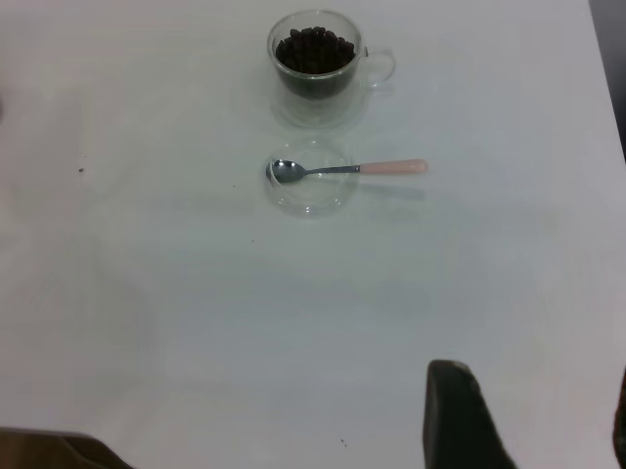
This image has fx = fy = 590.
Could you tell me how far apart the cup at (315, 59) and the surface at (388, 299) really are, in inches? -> roughly 9.0 inches
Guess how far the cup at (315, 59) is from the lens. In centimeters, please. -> 54.3 centimeters.
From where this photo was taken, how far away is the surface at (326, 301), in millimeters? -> Around 494 millimeters.
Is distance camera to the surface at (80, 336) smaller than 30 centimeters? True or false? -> False.
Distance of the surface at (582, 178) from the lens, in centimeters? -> Estimated at 54.7 centimeters.
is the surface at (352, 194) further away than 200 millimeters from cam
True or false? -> True.
